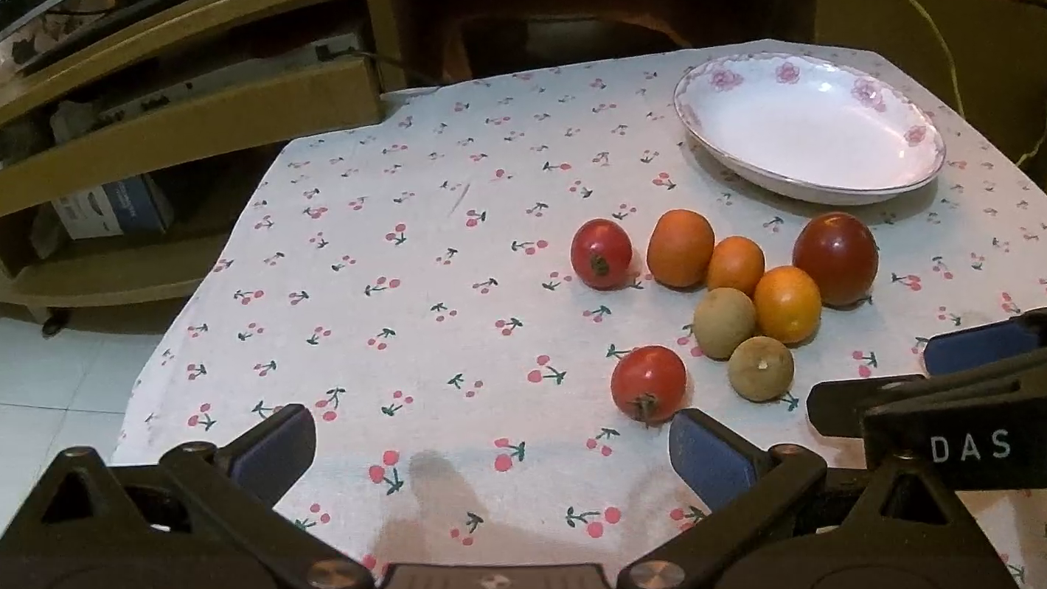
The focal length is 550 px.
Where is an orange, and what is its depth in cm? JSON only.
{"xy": [786, 299], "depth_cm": 19.8}
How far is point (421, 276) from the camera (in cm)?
27.5
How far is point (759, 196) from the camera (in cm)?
27.8
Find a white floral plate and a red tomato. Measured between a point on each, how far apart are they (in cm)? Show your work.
White floral plate: pixel (811, 130), depth ≈ 31.2 cm
Red tomato: pixel (651, 379), depth ≈ 18.4 cm
Offset in the image plane ≈ 20.7 cm
Depth offset = 31.2 - 18.4 = 12.8 cm
Total distance = √(offset in the image plane² + depth offset²) = √(20.7² + 12.8²) = 24.3 cm
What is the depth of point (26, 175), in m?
0.453
